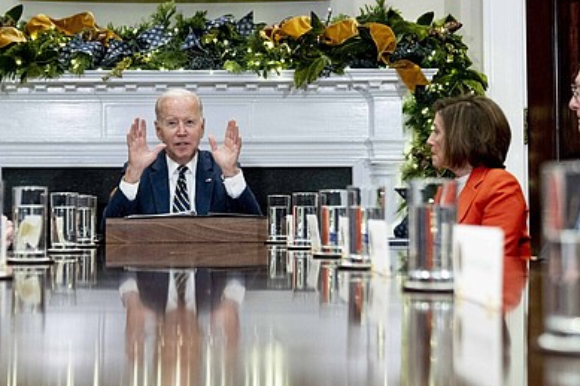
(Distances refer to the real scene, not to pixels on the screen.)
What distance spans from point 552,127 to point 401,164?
2.55 feet

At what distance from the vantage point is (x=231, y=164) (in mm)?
5628

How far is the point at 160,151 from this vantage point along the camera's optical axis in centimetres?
556

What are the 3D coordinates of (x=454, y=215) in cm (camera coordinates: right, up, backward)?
(23, -3, -186)

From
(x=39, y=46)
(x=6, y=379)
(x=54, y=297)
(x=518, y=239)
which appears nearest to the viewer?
(x=6, y=379)

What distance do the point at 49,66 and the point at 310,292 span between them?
4589 millimetres

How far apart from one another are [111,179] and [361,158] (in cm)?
127

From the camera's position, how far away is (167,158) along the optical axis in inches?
222

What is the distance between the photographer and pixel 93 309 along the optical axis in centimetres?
167

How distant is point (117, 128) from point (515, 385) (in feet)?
18.7

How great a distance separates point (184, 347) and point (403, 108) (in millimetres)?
5488

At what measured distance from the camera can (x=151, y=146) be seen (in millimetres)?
6470

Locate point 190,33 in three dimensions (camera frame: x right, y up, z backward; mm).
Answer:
(-498, 798, -6547)

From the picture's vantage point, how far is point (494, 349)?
47.4 inches

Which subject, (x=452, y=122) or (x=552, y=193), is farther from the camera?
(x=452, y=122)

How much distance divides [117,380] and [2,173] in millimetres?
5740

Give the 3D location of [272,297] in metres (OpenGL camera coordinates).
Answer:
(-0.03, -0.15, -1.93)

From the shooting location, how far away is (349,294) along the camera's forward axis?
196cm

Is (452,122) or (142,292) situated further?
(452,122)

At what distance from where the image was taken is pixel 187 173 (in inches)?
221

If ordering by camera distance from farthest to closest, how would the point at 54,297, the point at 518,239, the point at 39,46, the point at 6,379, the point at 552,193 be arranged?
the point at 39,46 → the point at 518,239 → the point at 54,297 → the point at 552,193 → the point at 6,379

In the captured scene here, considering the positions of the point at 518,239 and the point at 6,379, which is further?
the point at 518,239

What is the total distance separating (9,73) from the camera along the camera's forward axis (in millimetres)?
6361
